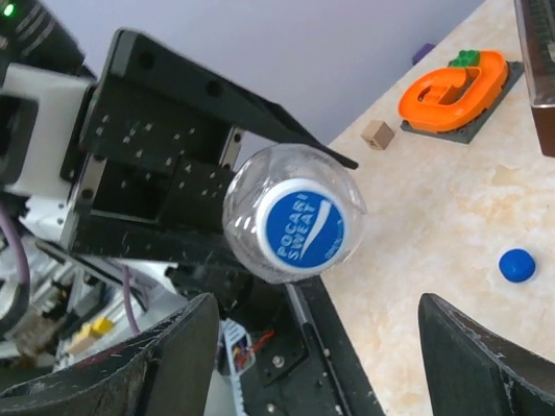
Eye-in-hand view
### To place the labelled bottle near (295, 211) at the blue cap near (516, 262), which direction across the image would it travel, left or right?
Right

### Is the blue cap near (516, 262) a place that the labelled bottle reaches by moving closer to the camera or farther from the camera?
Farther

